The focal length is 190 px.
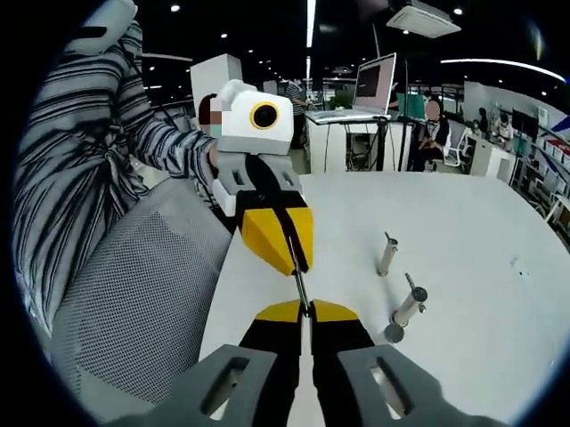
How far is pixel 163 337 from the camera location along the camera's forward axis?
156 millimetres

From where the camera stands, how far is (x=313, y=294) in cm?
23.5

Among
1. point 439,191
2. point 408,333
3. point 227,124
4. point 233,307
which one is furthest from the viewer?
point 439,191

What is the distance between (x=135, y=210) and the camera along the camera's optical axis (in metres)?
0.197

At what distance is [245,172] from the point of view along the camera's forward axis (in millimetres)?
155

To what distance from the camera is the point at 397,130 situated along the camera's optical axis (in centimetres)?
158.4

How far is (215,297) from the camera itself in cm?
23.5

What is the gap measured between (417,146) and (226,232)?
232.4cm

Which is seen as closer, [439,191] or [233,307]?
[233,307]

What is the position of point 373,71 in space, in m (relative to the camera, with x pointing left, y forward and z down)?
(-0.301, 0.524, -0.572)

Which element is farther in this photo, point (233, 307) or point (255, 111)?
point (233, 307)

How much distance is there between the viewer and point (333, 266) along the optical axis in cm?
27.1

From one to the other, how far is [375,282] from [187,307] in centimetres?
26.9

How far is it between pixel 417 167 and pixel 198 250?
2380 millimetres

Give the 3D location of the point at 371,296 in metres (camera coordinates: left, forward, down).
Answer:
(-0.099, 0.220, 0.104)

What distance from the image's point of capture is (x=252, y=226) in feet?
0.390

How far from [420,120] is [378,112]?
3.975 feet
